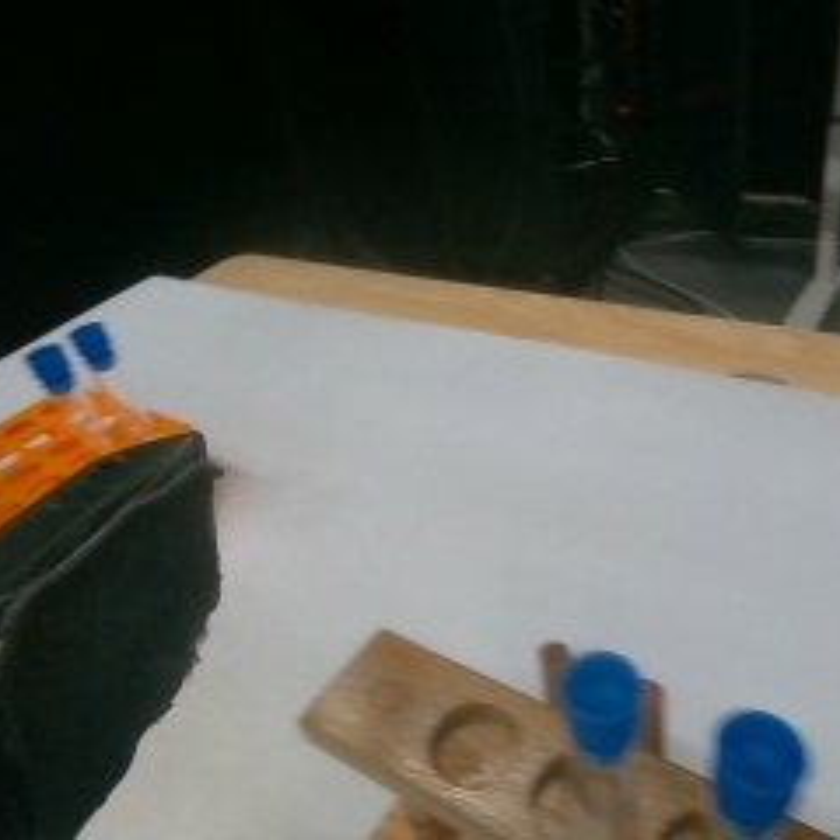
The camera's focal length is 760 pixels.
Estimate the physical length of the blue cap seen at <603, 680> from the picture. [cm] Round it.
2 cm
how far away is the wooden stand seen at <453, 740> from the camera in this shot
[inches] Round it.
8 in
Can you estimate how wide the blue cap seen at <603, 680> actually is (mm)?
13 mm
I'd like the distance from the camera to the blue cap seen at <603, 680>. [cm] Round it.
15 cm
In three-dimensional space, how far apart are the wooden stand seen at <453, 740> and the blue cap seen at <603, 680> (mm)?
61 mm
